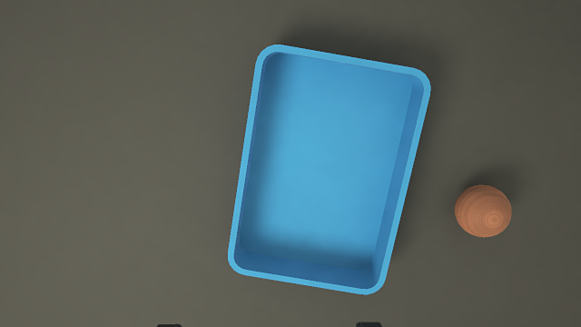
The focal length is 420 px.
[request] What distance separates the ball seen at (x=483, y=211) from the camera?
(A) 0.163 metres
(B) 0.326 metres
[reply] B
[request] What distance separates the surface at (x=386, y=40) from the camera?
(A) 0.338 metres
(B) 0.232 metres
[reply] A
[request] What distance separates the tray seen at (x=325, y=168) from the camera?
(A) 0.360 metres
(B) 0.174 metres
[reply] A
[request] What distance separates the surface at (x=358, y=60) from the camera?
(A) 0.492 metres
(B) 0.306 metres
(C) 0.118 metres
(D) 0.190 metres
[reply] B
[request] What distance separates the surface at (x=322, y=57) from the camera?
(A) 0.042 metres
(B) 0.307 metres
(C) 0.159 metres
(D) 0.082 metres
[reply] B
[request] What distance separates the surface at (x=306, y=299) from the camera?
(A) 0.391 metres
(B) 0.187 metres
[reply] A
